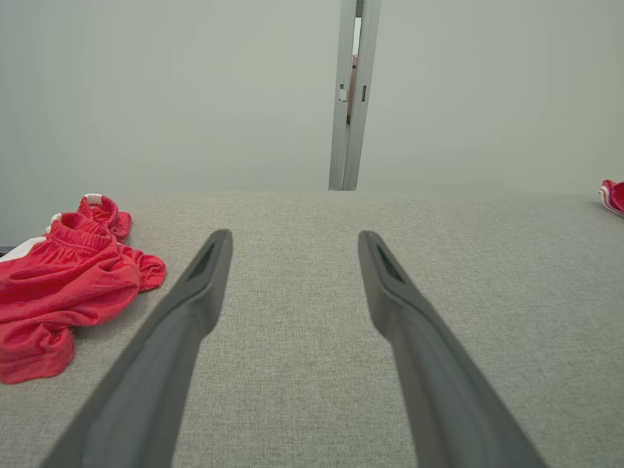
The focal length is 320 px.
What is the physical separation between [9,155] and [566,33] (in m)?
1.385

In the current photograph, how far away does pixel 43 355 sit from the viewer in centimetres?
21.3

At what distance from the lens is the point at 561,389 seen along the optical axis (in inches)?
9.44

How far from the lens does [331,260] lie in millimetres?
342

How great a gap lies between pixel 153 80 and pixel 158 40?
85mm

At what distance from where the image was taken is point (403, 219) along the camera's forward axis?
0.435 metres

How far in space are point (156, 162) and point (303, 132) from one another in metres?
0.386

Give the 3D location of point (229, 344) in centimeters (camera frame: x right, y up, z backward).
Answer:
(-6.6, -8.8, -25.0)

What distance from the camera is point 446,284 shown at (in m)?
0.321

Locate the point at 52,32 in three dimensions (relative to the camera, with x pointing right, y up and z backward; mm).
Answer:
(-561, 440, -602)

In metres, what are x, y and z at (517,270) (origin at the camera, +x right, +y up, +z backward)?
(0.215, -0.037, -0.347)

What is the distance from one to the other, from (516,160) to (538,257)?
63.0 centimetres

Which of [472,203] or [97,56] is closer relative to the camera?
[472,203]

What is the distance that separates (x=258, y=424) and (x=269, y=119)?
0.685m

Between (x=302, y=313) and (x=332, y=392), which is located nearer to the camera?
(x=332, y=392)

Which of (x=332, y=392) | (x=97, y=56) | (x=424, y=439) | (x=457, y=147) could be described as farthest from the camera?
(x=457, y=147)

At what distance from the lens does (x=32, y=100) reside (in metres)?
0.664

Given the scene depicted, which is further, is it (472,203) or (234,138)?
(234,138)

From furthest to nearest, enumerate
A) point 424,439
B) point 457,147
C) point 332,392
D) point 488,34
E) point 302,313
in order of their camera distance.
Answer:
point 457,147 → point 488,34 → point 302,313 → point 332,392 → point 424,439

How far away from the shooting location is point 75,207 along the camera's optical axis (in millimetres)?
807

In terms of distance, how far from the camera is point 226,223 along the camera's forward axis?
40.4 centimetres

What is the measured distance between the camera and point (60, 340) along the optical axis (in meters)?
0.221

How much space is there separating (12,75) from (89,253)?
2.386ft
